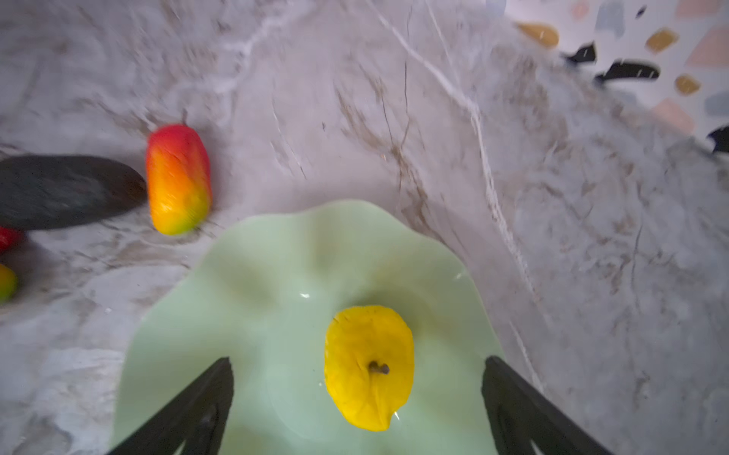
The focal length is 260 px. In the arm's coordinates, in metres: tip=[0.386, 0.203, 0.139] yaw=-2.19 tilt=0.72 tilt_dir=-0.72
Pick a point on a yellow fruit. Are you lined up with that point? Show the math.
Yellow fruit: at (368, 345)
Going straight down, the gripper lands at: (347, 341)
Offset right in the picture ≈ 0.013 m
Offset up in the picture ≈ -0.002 m
Picture right, in the arm's axes = (cos(yaw), sin(yaw)) = (cos(-2.19), sin(-2.19)) = (-0.580, -0.814)
Picture up, in the arm's axes = (-sin(yaw), cos(yaw)) = (0.814, -0.580)
Move = offset right × picture right + offset up × picture up = 0.013 × (-0.580, -0.814) + (-0.002) × (0.814, -0.580) = (-0.009, -0.009) m
New position = tip + move = (0.386, 0.203) + (-0.009, -0.009) = (0.377, 0.194) m
Distance to move = √((-0.009)² + (-0.009)²) = 0.013 m
Lined up (within 0.02 m)? 0.013 < 0.02, so yes
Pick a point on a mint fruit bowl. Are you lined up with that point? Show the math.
Mint fruit bowl: at (287, 269)
Going straight down, the gripper lands at: (347, 341)
Offset right in the picture ≈ -0.043 m
Offset up in the picture ≈ 0.043 m
Picture right, in the arm's axes = (cos(yaw), sin(yaw)) = (cos(-2.19), sin(-2.19)) = (-0.580, -0.814)
Picture up, in the arm's axes = (-sin(yaw), cos(yaw)) = (0.814, -0.580)
Move = offset right × picture right + offset up × picture up = -0.043 × (-0.580, -0.814) + 0.043 × (0.814, -0.580) = (0.060, 0.010) m
New position = tip + move = (0.386, 0.203) + (0.060, 0.010) = (0.446, 0.213) m
Distance to move = √(0.060² + 0.010²) = 0.061 m
Lined up (within 0.02 m)? 0.061 ≥ 0.02, so no
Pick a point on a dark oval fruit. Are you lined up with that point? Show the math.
Dark oval fruit: at (57, 192)
Going straight down, the gripper lands at: (347, 341)
Offset right in the picture ≈ -0.193 m
Offset up in the picture ≈ 0.088 m
Picture right, in the arm's axes = (cos(yaw), sin(yaw)) = (cos(-2.19), sin(-2.19)) = (-0.580, -0.814)
Picture up, in the arm's axes = (-sin(yaw), cos(yaw)) = (0.814, -0.580)
Move = offset right × picture right + offset up × picture up = -0.193 × (-0.580, -0.814) + 0.088 × (0.814, -0.580) = (0.184, 0.106) m
New position = tip + move = (0.386, 0.203) + (0.184, 0.106) = (0.570, 0.309) m
Distance to move = √(0.184² + 0.106²) = 0.212 m
Lined up (within 0.02 m)? 0.212 ≥ 0.02, so no
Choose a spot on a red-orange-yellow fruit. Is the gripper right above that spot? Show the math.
Red-orange-yellow fruit: at (178, 163)
Going straight down, the gripper lands at: (347, 341)
Offset right in the picture ≈ -0.124 m
Offset up in the picture ≈ 0.114 m
Picture right, in the arm's axes = (cos(yaw), sin(yaw)) = (cos(-2.19), sin(-2.19)) = (-0.580, -0.814)
Picture up, in the arm's axes = (-sin(yaw), cos(yaw)) = (0.814, -0.580)
Move = offset right × picture right + offset up × picture up = -0.124 × (-0.580, -0.814) + 0.114 × (0.814, -0.580) = (0.165, 0.035) m
New position = tip + move = (0.386, 0.203) + (0.165, 0.035) = (0.551, 0.238) m
Distance to move = √(0.165² + 0.035²) = 0.169 m
Lined up (within 0.02 m)? 0.169 ≥ 0.02, so no
